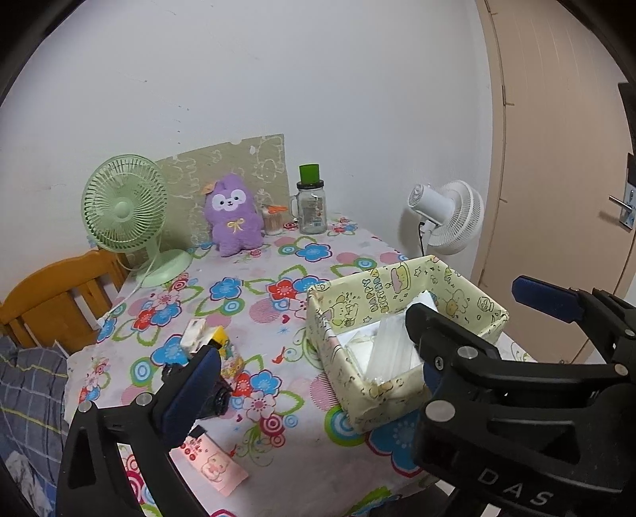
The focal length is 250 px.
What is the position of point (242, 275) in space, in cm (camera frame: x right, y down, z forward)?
(-16.9, -0.5, 50.9)

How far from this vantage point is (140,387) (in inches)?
10.46

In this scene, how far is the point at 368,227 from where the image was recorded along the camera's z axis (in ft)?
2.94

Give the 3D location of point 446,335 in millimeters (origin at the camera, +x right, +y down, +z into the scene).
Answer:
(46, 21, 79)

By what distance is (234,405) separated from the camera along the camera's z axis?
0.843ft

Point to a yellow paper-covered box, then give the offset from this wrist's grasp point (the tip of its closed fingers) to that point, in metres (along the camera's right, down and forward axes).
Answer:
(338,318), offset (0.023, 0.018, 0.185)

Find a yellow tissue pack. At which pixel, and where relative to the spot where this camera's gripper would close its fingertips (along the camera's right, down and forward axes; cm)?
(218,333), offset (-12.0, 3.0, 13.4)

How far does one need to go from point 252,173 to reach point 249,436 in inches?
25.68

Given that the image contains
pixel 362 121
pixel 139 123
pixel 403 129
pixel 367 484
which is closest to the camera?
pixel 367 484

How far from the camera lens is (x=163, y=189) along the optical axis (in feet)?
1.35

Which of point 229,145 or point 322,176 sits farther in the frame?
point 322,176

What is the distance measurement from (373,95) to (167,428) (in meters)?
0.92

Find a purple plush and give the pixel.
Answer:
(235, 217)

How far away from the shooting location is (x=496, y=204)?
3.242 ft

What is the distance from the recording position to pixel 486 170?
988 mm

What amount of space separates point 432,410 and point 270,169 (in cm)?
73.1

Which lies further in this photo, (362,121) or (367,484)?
(362,121)

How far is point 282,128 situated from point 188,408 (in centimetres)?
72.7

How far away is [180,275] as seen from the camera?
532 millimetres

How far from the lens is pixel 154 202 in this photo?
402 mm

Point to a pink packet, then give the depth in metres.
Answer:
(215,461), 0.186 metres
